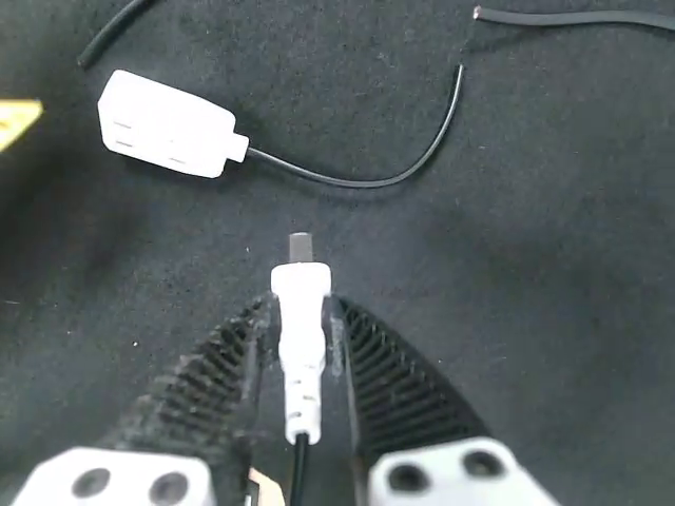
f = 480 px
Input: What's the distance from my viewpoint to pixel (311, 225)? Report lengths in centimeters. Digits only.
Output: 22.5
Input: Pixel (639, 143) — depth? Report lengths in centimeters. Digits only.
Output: 22.7
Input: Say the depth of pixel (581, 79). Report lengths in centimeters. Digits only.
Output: 21.8
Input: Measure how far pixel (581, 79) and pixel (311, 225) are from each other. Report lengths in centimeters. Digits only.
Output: 13.9
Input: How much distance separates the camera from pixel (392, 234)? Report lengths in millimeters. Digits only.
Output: 229
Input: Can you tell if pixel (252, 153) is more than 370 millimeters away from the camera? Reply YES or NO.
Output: NO
